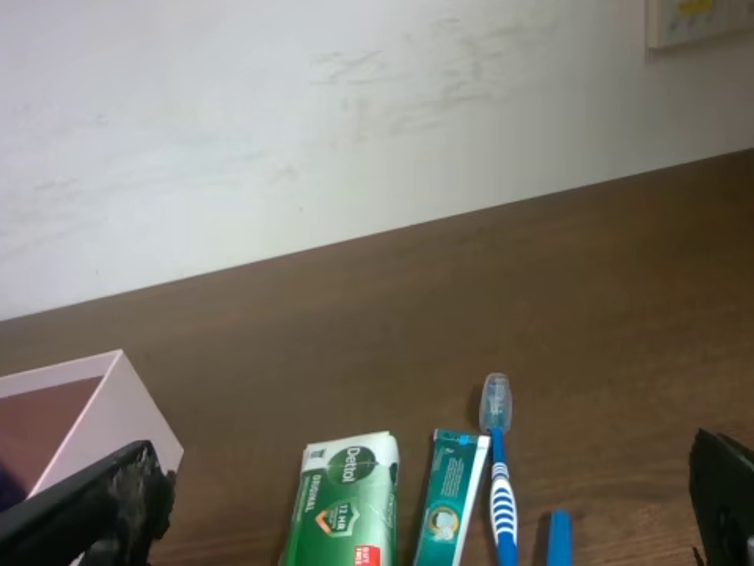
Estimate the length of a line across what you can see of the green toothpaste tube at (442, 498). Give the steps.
True size ≈ 2.4 cm
Edges: (426, 496), (472, 504)
Size in pixels = √((472 - 426)² + (504 - 496)²) = 47 px
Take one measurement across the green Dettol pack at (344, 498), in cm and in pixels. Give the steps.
True size ≈ 5.2 cm
Edges: (298, 497), (395, 501)
Size in pixels = √((395 - 298)² + (501 - 497)²) = 97 px
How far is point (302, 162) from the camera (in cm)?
58.3
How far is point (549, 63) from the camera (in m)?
0.559
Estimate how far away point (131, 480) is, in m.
0.078
